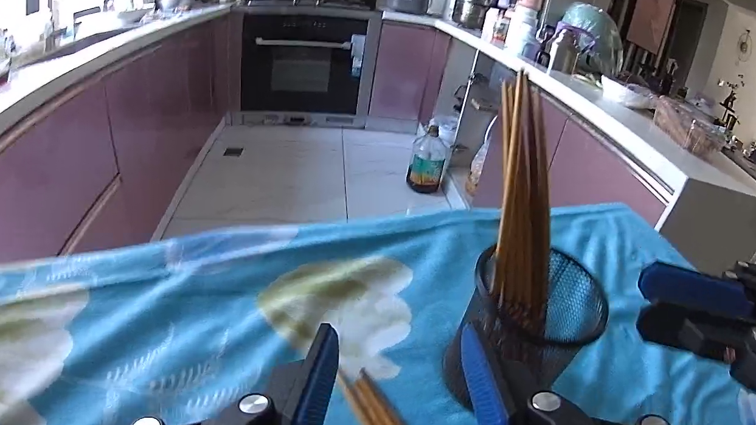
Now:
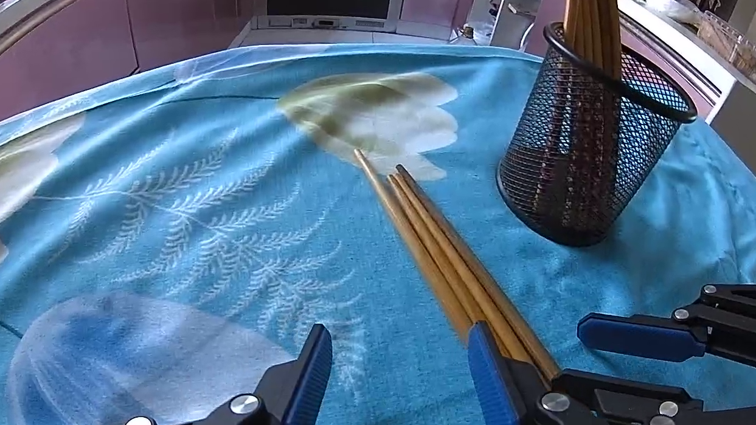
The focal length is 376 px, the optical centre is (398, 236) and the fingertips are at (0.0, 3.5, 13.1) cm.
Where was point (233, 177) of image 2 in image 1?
[232, 382]
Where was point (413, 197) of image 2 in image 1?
[374, 399]
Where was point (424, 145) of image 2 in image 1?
[383, 343]
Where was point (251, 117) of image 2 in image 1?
[237, 317]
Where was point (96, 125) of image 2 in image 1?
[101, 306]
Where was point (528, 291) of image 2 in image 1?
out of view
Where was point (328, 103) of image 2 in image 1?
[300, 305]
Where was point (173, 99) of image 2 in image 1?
[167, 293]
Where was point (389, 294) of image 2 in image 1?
out of view
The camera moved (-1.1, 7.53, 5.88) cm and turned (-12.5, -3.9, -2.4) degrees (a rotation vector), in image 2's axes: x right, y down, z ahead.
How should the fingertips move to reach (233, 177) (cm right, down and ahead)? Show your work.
In image 1: (232, 382)
Lens distortion: too large to triangulate
Estimated depth ≈ 18.5 cm
Right of the camera ≈ -8.8 cm
Down from the camera ≈ -3.2 cm
Offset = (right, down, depth) − fingertips = (-8.8, -3.2, 18.5) − (0.0, 3.5, 13.1) = (-8.8, -6.7, 5.4) cm
Would the fingertips close on that exact spot? no
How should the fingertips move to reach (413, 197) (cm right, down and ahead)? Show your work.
In image 1: (374, 399)
Lens distortion: too large to triangulate
Estimated depth ≈ 19.6 cm
Right of the camera = (x − centre x) × depth / focal length = (413 − 398) × 19.6 / 376 = 0.8 cm
Down from the camera = (y − centre y) × depth / focal length = (197 − 236) × 19.6 / 376 = -2.0 cm
Offset = (right, down, depth) − fingertips = (0.8, -2.0, 19.6) − (0.0, 3.5, 13.1) = (0.8, -5.5, 6.5) cm
Would the fingertips close on that exact spot? no
